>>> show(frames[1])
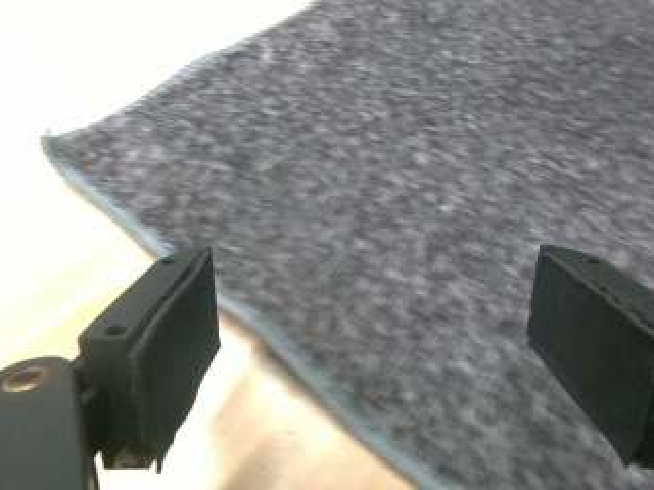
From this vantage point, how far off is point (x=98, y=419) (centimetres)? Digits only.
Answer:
6.0
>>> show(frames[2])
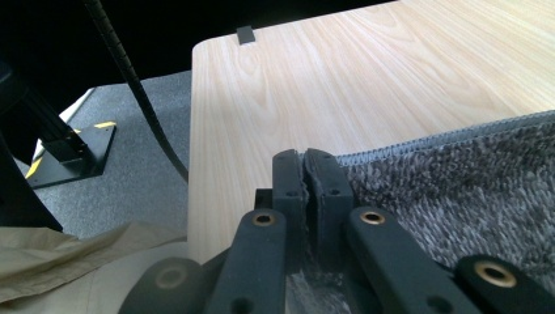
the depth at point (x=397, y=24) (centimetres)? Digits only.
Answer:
34.8
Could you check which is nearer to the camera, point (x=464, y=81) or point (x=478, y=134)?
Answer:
point (x=478, y=134)
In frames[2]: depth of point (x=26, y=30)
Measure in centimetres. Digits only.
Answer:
108.5
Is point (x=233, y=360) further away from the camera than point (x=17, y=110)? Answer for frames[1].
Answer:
no
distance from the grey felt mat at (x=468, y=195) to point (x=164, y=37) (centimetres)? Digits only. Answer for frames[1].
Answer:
15.6
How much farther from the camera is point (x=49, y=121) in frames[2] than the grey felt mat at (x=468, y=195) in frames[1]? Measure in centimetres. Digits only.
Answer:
92.6
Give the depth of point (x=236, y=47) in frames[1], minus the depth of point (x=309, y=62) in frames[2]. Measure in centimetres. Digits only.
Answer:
-11.5
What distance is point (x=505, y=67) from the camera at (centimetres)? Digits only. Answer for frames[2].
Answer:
26.7
